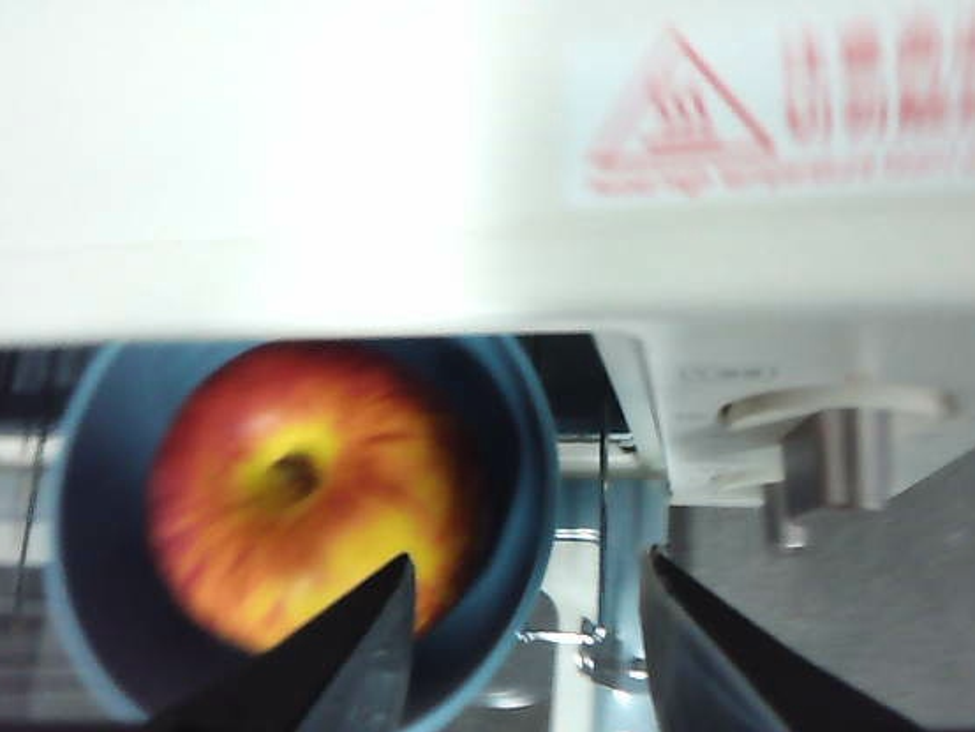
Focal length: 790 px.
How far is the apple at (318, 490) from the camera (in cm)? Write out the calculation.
Actual span ≈ 7.0 cm
Edges: (148, 510), (476, 473)
Span in the image = √((476 - 148)² + (510 - 473)²) = 330 px
Depth = focal length × actual span / span in the image = 790 × 7.0 / 330 = 16.8 cm
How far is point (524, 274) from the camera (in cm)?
9.2
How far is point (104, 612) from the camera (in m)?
0.178
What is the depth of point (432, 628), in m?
0.167
